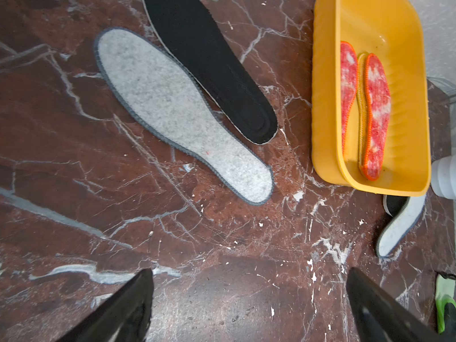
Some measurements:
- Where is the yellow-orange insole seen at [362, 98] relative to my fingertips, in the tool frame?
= right: 216 mm / up: 37 mm / forward: 327 mm
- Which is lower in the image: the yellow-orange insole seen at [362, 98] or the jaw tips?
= the jaw tips
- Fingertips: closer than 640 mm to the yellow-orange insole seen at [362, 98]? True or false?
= true
